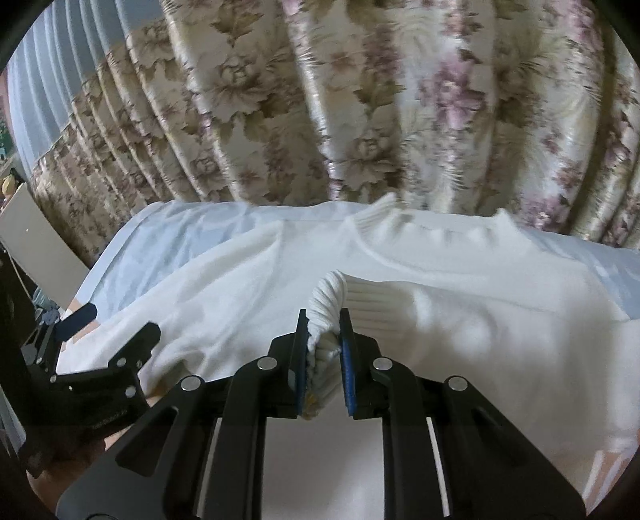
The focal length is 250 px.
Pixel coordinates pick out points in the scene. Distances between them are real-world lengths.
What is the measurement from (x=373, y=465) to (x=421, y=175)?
0.455m

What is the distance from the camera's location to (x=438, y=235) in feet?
0.700

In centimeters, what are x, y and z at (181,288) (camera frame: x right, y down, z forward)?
(-14.8, 3.5, 23.3)

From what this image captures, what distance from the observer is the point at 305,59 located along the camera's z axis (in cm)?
29.3

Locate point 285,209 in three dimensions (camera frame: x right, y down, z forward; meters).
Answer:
(-0.042, -0.055, 0.292)

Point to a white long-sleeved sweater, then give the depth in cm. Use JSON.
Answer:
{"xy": [248, 288], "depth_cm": 21.7}

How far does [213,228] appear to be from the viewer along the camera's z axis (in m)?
0.296

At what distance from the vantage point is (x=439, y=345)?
126 mm

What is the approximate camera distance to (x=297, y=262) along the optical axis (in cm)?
22.6

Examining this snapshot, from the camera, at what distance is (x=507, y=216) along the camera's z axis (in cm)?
20.2

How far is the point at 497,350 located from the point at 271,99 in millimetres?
529

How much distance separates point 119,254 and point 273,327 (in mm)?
325

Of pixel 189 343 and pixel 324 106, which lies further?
pixel 324 106

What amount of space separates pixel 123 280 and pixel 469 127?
20.70 inches

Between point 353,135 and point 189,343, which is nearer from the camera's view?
point 189,343

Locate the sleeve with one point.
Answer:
(332, 292)

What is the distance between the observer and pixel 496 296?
161 mm

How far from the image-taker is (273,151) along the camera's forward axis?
0.491 metres
